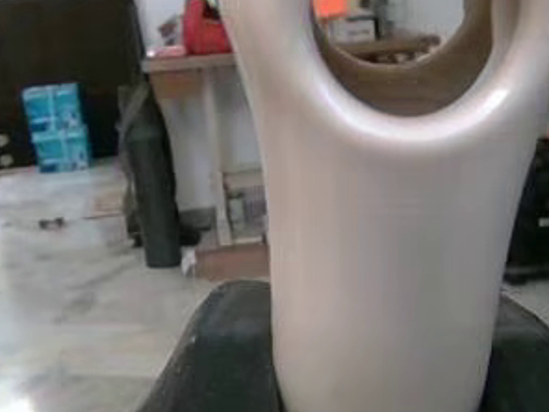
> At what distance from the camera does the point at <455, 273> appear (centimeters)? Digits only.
6.2
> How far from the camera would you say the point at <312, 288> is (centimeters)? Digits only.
6.4
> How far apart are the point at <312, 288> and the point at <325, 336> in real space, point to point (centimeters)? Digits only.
0.4
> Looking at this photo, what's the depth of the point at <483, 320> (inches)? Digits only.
2.6
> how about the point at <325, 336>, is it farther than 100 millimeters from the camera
no
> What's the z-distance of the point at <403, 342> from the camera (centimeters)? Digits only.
6.3
